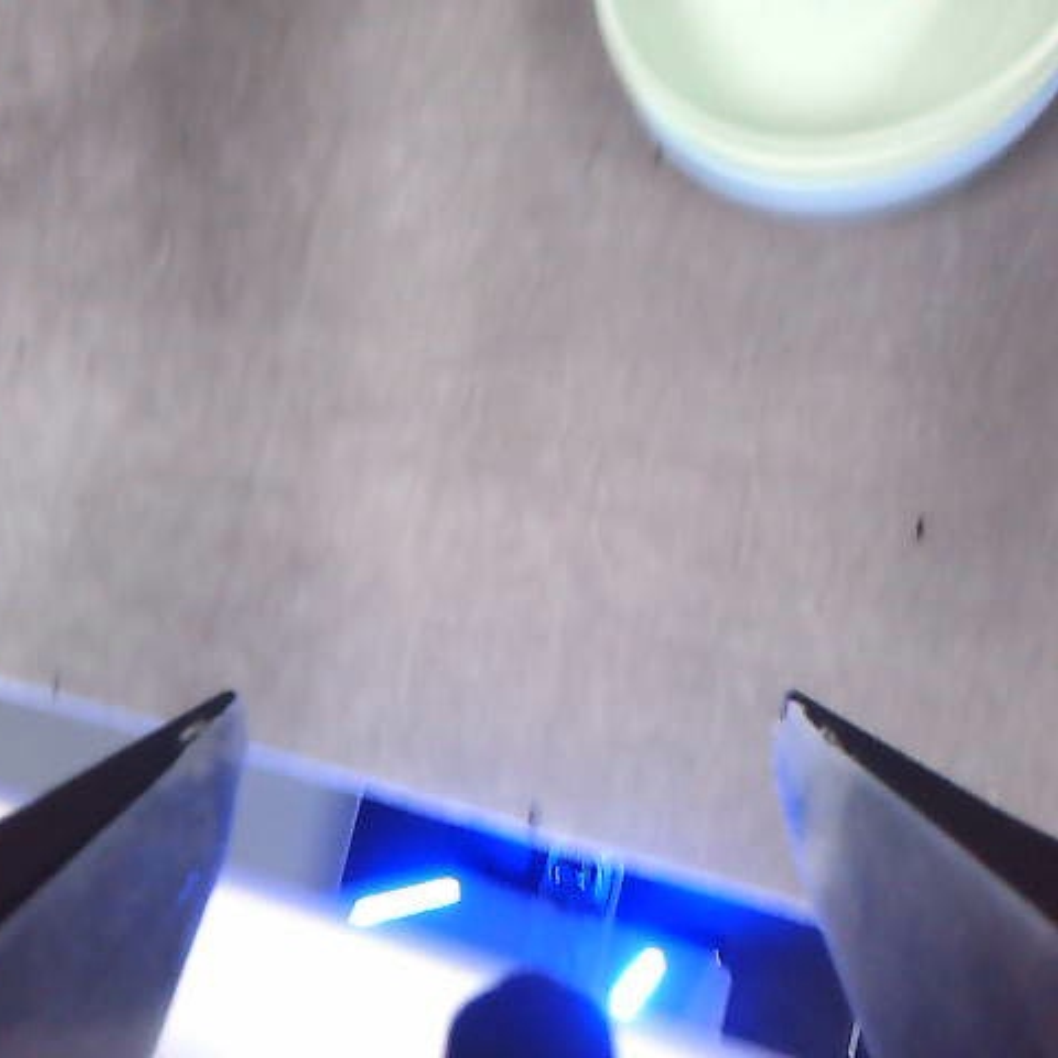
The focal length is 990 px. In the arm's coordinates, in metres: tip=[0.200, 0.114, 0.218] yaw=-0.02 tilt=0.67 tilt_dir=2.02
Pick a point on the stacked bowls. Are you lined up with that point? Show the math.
Stacked bowls: pixel (849, 89)
Going straight down, the gripper lands at: (723, 733)
Gap right in the picture ≈ 0.052 m
Gap up in the picture ≈ 0.209 m
Picture right, in the arm's axes = (cos(yaw), sin(yaw)) = (cos(-0.02), sin(-0.02)) = (1.000, -0.020)
Picture up, in the arm's axes = (-sin(yaw), cos(yaw)) = (0.020, 1.000)
Move = gap right * picture right + gap up * picture up = 0.052 * (1.000, -0.020) + 0.209 * (0.020, 1.000) = (0.056, 0.208) m
Target = tip + move = (0.200, 0.114) + (0.056, 0.208) = (0.256, 0.322) m
Length of the move = sqrt(0.056^2 + 0.208^2) = 0.215 m
Lined up (within 0.02 m)? 0.215 >= 0.02, so no
